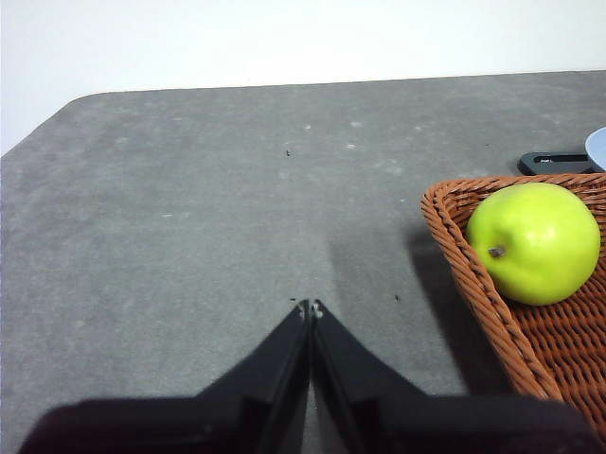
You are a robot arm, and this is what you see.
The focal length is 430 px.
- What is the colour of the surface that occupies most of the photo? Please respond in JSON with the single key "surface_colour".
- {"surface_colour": "grey"}
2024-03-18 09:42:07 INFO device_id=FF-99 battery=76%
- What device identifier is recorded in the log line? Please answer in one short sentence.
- The recorded device identifier is FF-99.
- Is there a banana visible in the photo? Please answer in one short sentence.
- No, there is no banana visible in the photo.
- I want to know how far the spot at pixel (x=441, y=173) is from the camera.
- around 45.9 cm
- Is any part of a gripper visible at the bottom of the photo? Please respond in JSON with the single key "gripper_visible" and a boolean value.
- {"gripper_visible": true}
- Tell me how far it is between the basket at (x=473, y=274) and the spot at pixel (x=520, y=231).
- around 4.0 cm
